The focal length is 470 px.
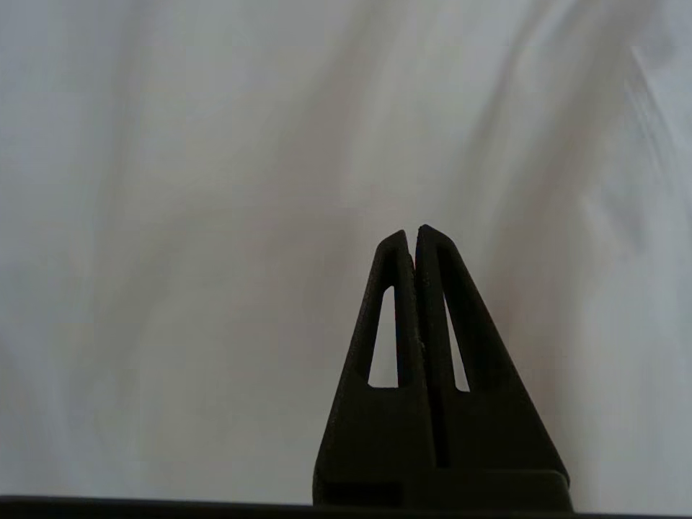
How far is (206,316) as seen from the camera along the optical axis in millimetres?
172

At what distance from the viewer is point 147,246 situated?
0.170 metres

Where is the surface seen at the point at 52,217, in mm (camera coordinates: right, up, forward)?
(-103, 15, 170)

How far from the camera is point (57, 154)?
0.554 feet

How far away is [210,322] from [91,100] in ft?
0.288

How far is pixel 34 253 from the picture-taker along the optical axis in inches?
6.79

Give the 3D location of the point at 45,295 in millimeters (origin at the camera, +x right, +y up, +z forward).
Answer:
(-109, -13, 176)

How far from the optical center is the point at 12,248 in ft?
0.564

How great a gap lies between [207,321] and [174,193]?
4.7cm

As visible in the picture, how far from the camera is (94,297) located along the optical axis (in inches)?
6.89

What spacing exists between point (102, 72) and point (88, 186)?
0.040 metres

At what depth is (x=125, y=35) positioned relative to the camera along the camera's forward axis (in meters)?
0.168

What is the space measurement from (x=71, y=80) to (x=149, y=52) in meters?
0.029

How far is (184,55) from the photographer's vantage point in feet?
0.546

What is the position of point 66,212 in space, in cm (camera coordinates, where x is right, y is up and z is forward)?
(-9.8, 1.7, 17.0)

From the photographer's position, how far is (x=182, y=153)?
0.167 m

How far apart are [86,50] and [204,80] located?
0.043 metres
